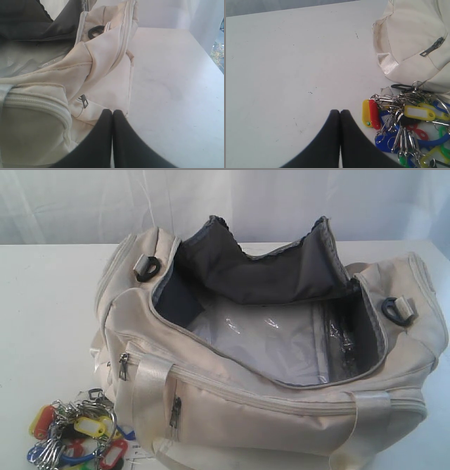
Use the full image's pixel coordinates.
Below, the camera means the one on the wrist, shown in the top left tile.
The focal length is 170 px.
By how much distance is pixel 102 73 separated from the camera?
0.186 m

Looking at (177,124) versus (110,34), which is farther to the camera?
(177,124)

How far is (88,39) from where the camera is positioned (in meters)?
0.247

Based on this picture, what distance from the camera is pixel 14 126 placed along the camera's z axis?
5.72 inches

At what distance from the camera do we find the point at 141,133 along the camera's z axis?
0.301 m

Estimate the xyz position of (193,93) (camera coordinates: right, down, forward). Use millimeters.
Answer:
(180, 37, 384)

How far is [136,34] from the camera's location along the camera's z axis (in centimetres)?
60.9

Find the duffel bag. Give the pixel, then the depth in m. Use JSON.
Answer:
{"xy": [102, 77], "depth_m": 0.191}

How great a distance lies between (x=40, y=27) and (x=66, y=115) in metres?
0.270

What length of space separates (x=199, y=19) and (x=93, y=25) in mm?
612

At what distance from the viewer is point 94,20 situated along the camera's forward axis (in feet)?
0.942

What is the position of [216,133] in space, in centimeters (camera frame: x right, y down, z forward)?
(18.3, 9.9, 30.5)

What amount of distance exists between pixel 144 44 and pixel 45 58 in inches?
12.46

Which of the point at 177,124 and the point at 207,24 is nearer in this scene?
the point at 177,124

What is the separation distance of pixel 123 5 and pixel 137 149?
0.252 m

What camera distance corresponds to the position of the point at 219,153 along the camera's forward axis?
0.908 feet

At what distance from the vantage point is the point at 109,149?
7.3 cm

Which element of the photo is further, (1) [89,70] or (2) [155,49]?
(2) [155,49]
